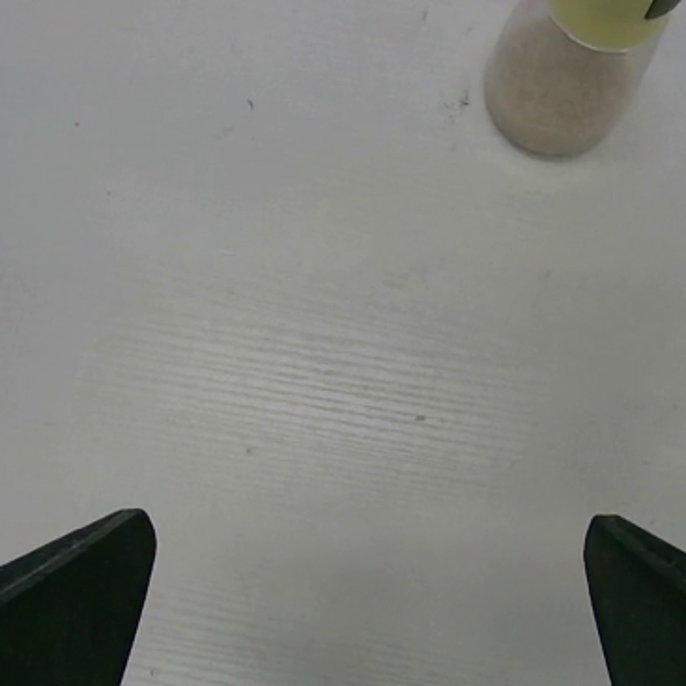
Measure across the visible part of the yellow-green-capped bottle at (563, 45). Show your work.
Actual span ≈ 5.9 cm
Edges: (508, 17), (638, 83)
Span in pixels = √((638 - 508)² + (83 - 17)²) = 146 px
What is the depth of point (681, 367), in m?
0.329
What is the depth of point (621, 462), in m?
0.324
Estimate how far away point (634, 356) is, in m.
0.328
